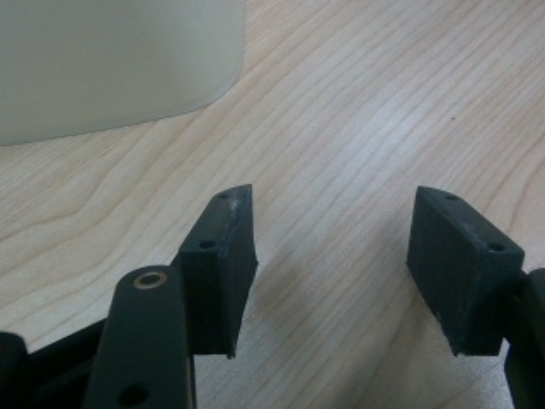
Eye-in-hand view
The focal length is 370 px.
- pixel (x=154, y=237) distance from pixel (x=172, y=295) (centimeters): 6.7
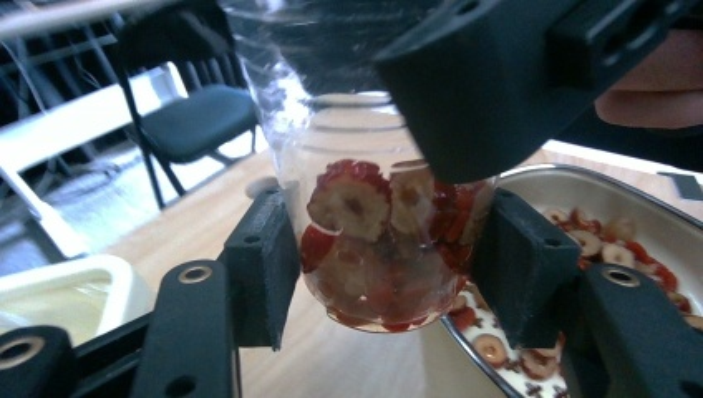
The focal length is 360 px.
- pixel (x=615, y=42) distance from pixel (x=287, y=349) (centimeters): 29.5
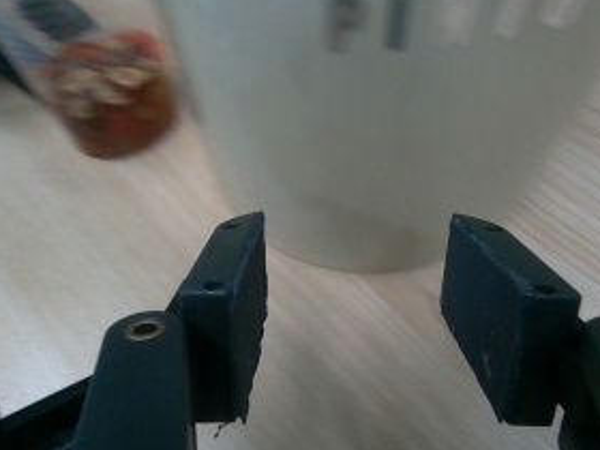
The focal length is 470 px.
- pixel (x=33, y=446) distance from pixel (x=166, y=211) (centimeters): 12.9
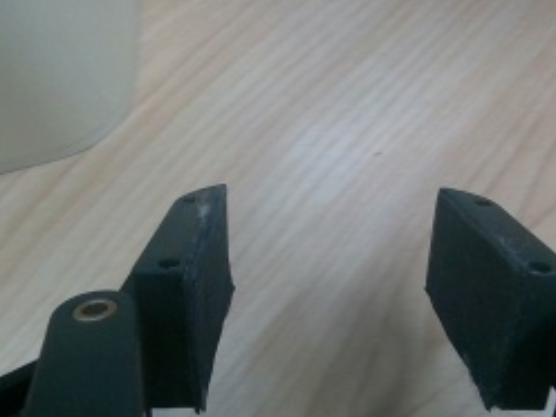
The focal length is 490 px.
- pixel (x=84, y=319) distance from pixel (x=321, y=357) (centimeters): 6.7
